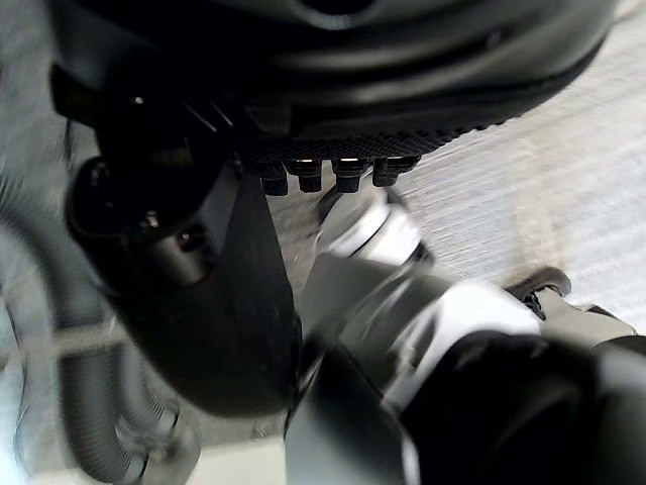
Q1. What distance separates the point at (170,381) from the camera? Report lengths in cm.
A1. Close to 6.3 centimetres.

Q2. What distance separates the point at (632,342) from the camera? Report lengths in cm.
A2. Close to 28.3 centimetres.

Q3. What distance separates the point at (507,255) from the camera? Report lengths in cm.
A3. Close to 58.1 centimetres.

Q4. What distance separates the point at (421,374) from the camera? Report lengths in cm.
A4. Close to 9.3 centimetres.

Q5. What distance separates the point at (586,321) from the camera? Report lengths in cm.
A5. Close to 37.9 centimetres.

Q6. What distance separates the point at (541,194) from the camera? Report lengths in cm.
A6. Close to 55.2 centimetres.

